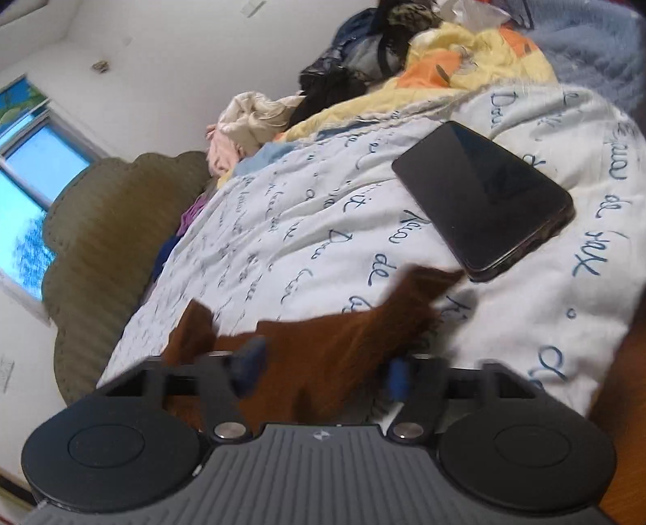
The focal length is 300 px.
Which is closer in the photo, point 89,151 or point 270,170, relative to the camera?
point 270,170

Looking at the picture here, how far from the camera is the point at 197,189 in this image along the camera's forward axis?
6.570 feet

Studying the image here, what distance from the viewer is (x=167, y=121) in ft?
6.711

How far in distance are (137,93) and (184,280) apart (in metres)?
2.385

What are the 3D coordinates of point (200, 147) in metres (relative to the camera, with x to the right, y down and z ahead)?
(-1.004, -0.955, 2.222)

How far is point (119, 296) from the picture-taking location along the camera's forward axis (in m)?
1.321

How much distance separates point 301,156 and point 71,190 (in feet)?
5.715

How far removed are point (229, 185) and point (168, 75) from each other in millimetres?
2099

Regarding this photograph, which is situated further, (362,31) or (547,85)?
(362,31)

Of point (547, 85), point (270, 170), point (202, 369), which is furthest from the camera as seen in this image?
point (270, 170)

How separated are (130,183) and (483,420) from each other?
2.071 m

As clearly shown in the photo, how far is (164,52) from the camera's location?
165.4 centimetres

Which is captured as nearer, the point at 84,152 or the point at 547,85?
the point at 547,85

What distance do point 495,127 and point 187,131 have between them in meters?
2.527

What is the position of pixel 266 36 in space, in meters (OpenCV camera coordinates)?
(-0.374, -1.517, 1.584)

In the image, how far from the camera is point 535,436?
44 millimetres

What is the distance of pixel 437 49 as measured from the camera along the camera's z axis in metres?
0.307

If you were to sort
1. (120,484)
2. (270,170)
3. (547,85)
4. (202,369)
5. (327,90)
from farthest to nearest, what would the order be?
1. (327,90)
2. (270,170)
3. (547,85)
4. (202,369)
5. (120,484)

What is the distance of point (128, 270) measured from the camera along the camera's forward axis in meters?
1.413

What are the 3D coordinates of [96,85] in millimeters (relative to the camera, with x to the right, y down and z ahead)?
(-1824, -1454, 1611)

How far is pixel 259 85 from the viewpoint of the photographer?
6.095ft

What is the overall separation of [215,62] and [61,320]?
1.922 m

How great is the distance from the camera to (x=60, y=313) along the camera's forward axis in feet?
3.391
